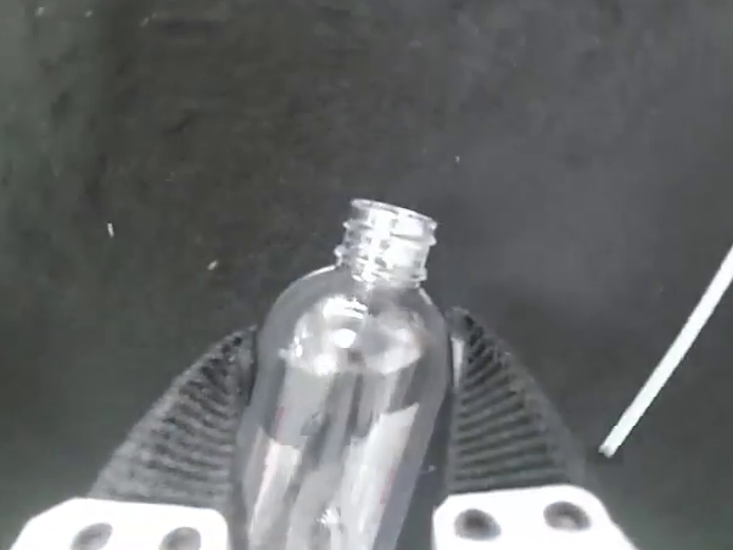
Input: distance from camera to the surface at (x=76, y=195)?
Output: That's 14.8 cm.
Input: Please estimate how far the surface at (x=26, y=337) lies from the surface at (x=532, y=396).
Output: Just about 13.4 cm.
Input: Which is farther out, the surface at (x=26, y=337) or the surface at (x=532, y=396)?
Output: The more distant is the surface at (x=26, y=337).
Input: Could you tell me how far apart the surface at (x=689, y=134) and the surface at (x=76, y=195) really are?
Output: Roughly 16.1 cm in a straight line.
Input: Distance of the surface at (x=672, y=0) relative to the surface at (x=622, y=372)?
Output: 9.6 cm
Input: Range to the surface at (x=622, y=372)?
Output: I'd say 14.9 cm.
